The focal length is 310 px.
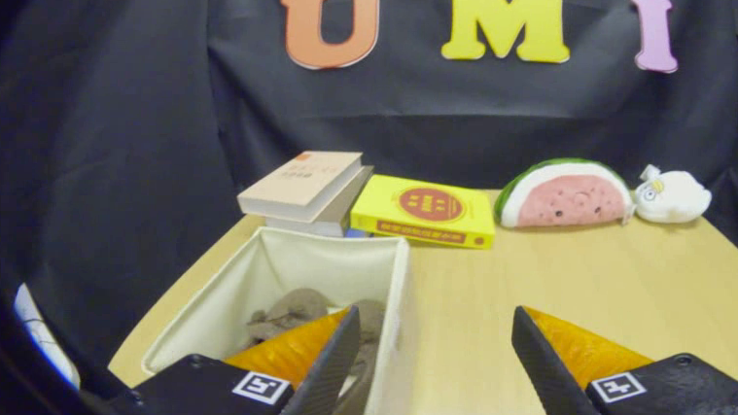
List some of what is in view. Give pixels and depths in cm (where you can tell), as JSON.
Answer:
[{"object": "table", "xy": [592, 289], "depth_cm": 39.1}, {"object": "storage box", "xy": [388, 328]}]

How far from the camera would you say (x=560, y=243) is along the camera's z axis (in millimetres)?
515

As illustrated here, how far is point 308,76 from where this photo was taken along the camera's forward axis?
0.867 m

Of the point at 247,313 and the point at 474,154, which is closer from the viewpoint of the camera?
the point at 247,313

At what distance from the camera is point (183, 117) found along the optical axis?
0.881 metres

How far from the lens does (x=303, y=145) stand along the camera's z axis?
955 millimetres

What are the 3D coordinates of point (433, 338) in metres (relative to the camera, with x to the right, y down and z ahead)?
(0.074, 0.203, 0.378)

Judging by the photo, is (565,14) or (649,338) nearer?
(649,338)

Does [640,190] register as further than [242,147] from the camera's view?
No

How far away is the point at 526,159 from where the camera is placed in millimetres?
803

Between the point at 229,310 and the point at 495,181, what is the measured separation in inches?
31.12

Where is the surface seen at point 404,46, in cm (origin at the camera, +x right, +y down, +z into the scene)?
(7.4, -50.8, 75.7)

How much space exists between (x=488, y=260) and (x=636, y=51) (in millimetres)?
807

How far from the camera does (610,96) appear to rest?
0.630 m

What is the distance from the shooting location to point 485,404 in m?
0.267

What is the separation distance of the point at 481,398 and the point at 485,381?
2.9 cm

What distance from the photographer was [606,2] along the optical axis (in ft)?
1.619

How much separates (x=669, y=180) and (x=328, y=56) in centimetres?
99.7
